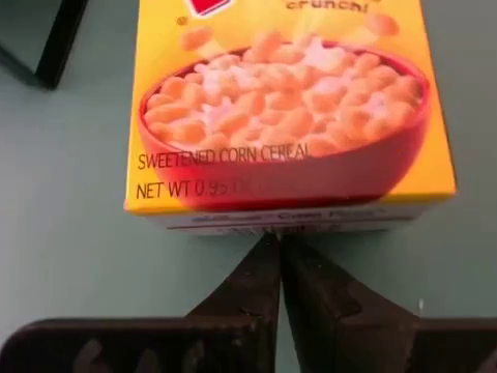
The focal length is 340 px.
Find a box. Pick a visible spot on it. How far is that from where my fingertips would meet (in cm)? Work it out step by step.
Where the fingertips would meet: at (281, 248), depth ≈ 11.0 cm
Box: at (290, 139), depth ≈ 7.5 cm
Forward = object depth − fingertip depth = 7.5 − 11.0 = -3.5 cm
Right of the fingertips ≈ -0.1 cm
Down from the fingertips ≈ -3.0 cm
Straight-line distance = √(forward² + right² + down²) = √((-3.5)² + (-0.1)² + (-3.0)²) = 4.6 cm
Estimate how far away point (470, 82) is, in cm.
11.3
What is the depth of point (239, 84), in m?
0.079
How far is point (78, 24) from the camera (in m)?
0.137
